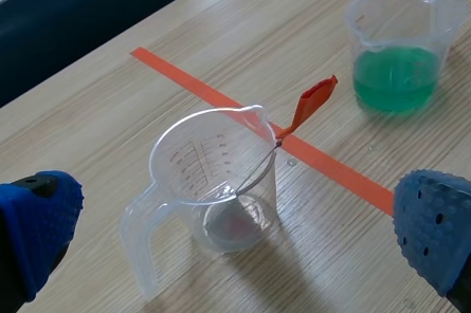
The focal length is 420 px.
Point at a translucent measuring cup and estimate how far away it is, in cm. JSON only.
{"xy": [204, 155], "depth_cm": 34.4}
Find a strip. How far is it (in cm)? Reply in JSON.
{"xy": [331, 168], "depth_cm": 36.2}
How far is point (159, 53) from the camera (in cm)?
56.1
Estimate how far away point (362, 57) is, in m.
0.357
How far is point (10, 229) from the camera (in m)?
0.089
